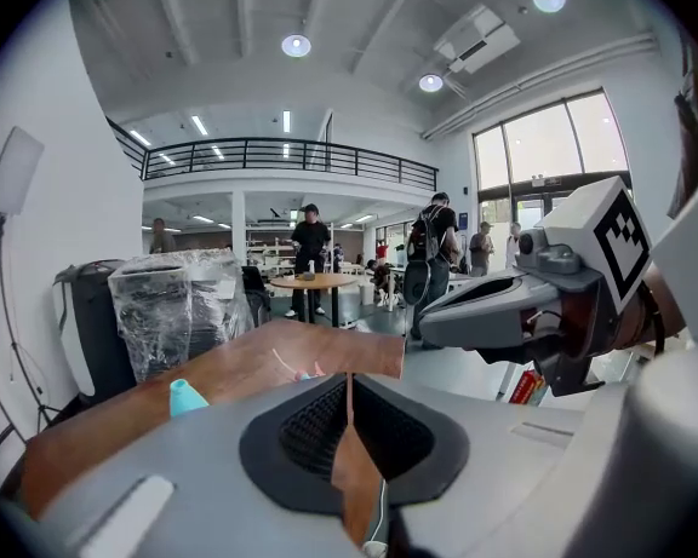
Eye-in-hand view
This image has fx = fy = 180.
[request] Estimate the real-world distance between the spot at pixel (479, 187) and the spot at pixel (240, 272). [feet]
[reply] About 17.7 ft.
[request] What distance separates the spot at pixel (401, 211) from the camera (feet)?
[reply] Roughly 17.5 ft from the viewpoint.
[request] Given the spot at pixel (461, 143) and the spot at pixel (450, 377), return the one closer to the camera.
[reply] Going with the spot at pixel (450, 377).
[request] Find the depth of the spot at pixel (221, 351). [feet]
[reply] Roughly 1.7 ft.
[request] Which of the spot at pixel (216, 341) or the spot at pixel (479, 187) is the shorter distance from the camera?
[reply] Looks like the spot at pixel (216, 341).
